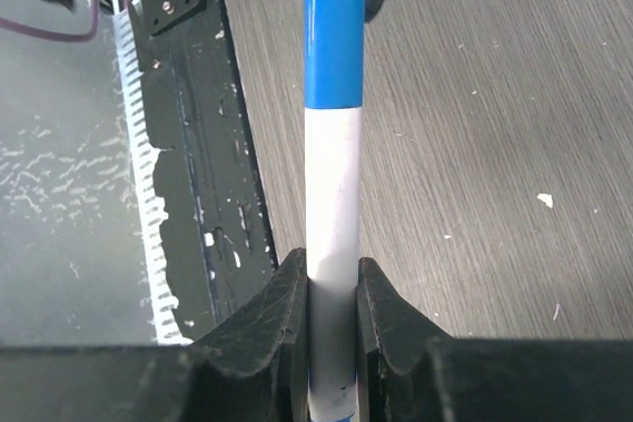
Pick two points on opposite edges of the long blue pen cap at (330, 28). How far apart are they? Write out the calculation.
Physical span ≈ 1.1 cm
Opposite edges: (305, 28), (363, 28)
Apparent span = 363 − 305 = 58 px
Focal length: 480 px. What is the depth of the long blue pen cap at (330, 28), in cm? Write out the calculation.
Distance = focal length × physical span / apparent span = 480 × 1.1 / 58 = 9.1 cm
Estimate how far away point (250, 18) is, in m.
0.41
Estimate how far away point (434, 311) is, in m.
0.30
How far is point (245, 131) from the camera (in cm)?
39.3
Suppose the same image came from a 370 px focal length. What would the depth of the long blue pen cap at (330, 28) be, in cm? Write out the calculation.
Distance = focal length × physical span / apparent span = 370 × 1.1 / 58 = 7.0 cm
